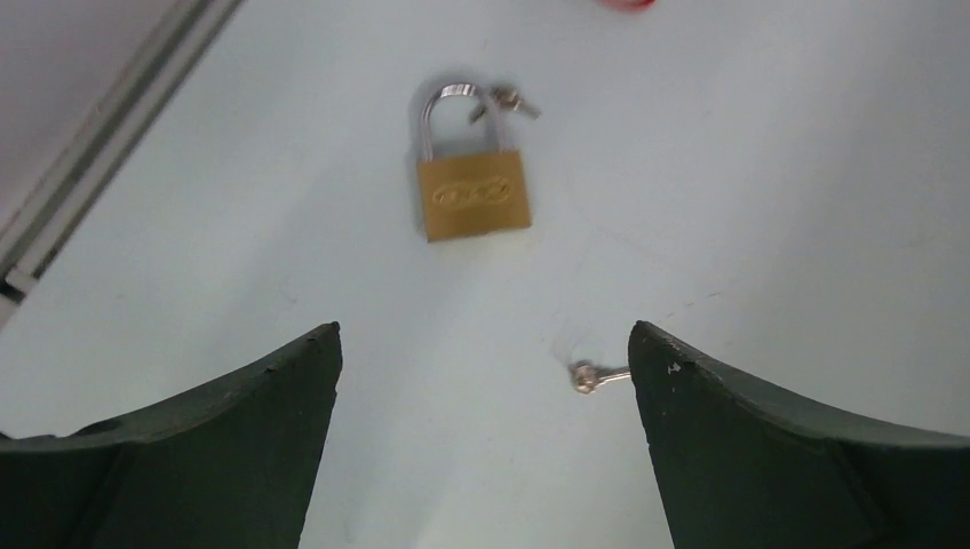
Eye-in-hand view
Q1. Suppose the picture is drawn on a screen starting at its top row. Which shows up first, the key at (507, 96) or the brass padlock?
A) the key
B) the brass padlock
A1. A

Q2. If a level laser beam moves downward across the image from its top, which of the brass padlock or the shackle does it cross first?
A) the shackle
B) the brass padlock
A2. A

